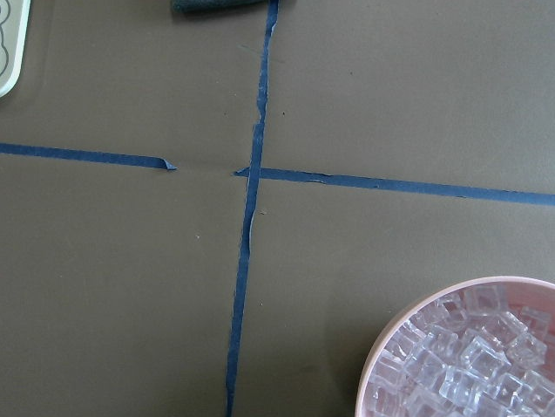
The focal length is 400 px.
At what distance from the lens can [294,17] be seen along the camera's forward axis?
385 millimetres

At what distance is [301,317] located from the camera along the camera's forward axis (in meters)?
0.368

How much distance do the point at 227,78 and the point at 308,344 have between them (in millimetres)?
258

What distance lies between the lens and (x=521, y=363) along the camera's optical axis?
0.302 meters

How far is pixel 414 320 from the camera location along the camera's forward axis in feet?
1.019

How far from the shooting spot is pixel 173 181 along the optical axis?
38.0 centimetres

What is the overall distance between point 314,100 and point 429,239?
16.7 cm

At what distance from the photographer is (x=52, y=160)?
0.386m

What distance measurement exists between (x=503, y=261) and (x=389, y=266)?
0.102 meters

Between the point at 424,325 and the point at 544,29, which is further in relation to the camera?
the point at 544,29

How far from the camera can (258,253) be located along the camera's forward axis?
373mm

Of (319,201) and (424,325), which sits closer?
(424,325)

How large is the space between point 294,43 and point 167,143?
0.506 ft

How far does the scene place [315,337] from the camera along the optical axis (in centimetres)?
36.6

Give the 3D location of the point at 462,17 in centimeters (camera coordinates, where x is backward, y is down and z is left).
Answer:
(-37.9, -18.0, -17.5)

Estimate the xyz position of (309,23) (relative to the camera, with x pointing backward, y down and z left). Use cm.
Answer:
(-38.4, -17.7, -3.1)

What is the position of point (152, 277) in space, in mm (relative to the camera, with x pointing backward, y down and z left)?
(-375, 64, 116)

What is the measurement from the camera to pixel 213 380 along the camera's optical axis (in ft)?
1.204

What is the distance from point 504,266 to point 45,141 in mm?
445

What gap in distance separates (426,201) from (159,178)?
0.820 feet
